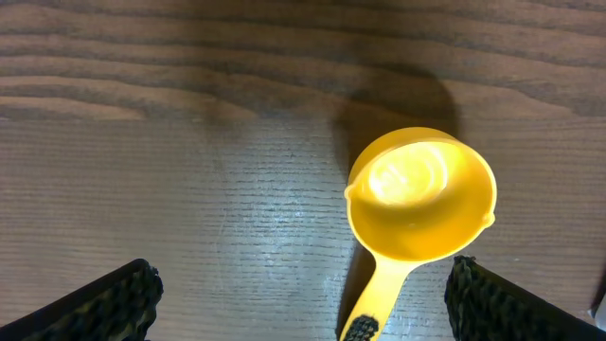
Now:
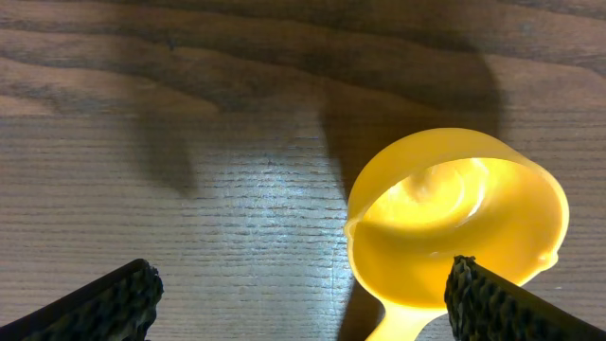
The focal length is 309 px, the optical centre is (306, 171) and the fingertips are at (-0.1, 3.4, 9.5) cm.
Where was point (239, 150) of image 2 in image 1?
[270, 145]
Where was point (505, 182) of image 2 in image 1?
[459, 167]
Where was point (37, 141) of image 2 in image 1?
[129, 138]
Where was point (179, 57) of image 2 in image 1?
[233, 80]
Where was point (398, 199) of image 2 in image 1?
[385, 181]
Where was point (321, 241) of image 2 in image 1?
[329, 217]
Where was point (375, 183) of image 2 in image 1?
[365, 162]
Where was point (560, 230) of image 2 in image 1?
[492, 196]
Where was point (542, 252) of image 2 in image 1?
[484, 213]
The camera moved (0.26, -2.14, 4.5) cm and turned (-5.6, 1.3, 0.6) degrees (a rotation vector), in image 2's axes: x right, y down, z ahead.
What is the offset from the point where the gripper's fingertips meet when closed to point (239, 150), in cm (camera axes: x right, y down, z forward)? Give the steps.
In image 1: (270, 145)
Lens distortion: small
Without the rotation = (270, 145) rotated by (5.6, -1.3, -0.6) degrees = (262, 115)
Shift in y = 115 - 150 = -35 px
Pixels from centre = 115 - 171 = -56 px
Depth = (focal length * move down - pixels from centre * move ahead) / shift = (309 * (-2.14) - (-56) * 4.5) / (-35) = (-661.26 - (-252)) / (-35) = -409.26 / (-35) = 11.7 cm
Right of the camera = (x - centre x) * depth / focal length = (239 - 306) * 11.7 / 309 = -2.5 cm
Down from the camera = (y - centre y) * depth / focal length = (150 - 171) * 11.7 / 309 = -0.8 cm
From the fingertips = (right, down, depth) - fingertips = (-2.5, -0.8, 11.7) - (-0.1, 3.4, 9.5) = (-2.4, -4.2, 2.2) cm
Between the fingers? no
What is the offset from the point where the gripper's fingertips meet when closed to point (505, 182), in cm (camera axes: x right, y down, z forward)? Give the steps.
In image 1: (459, 167)
Lens distortion: small
Without the rotation = (459, 167) rotated by (5.6, -1.3, -0.6) degrees = (451, 135)
Shift in x = 451 - 505 = -54 px
Pixels from centre = 451 - 306 = 145 px
Depth = (focal length * move right - pixels from centre * move ahead) / shift = (309 * 0.26 - 145 * 4.5) / (-54) = (80.34 - 652.5) / (-54) = -572.16 / (-54) = 10.6 cm
Right of the camera = (x - centre x) * depth / focal length = (505 - 306) * 10.6 / 309 = 6.8 cm
Down from the camera = (y - centre y) * depth / focal length = (182 - 171) * 10.6 / 309 = 0.4 cm
From the fingertips = (right, down, depth) - fingertips = (6.8, 0.4, 10.6) - (-0.1, 3.4, 9.5) = (6.9, -3.0, 1.1) cm
Between the fingers? no
